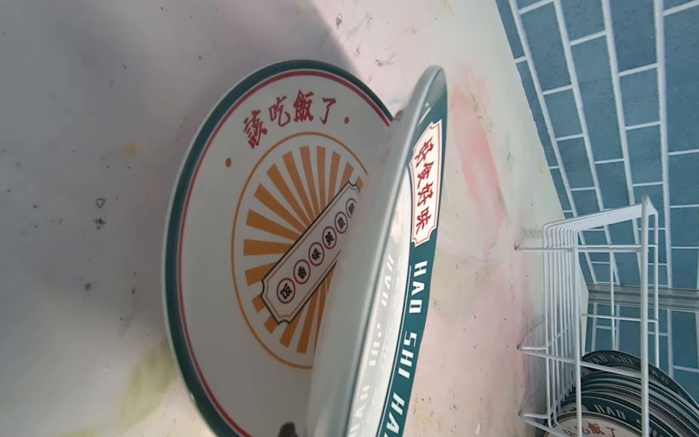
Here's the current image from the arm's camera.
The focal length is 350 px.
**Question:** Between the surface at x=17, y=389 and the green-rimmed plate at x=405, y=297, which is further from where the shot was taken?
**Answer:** the green-rimmed plate at x=405, y=297

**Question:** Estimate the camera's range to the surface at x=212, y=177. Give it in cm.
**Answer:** approx. 13 cm

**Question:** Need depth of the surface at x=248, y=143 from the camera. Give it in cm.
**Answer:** approx. 15 cm

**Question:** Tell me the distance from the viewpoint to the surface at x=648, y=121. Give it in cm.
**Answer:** approx. 54 cm

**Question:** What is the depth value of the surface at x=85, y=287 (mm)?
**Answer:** approx. 104 mm

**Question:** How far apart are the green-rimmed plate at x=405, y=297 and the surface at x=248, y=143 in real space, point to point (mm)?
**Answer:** approx. 106 mm

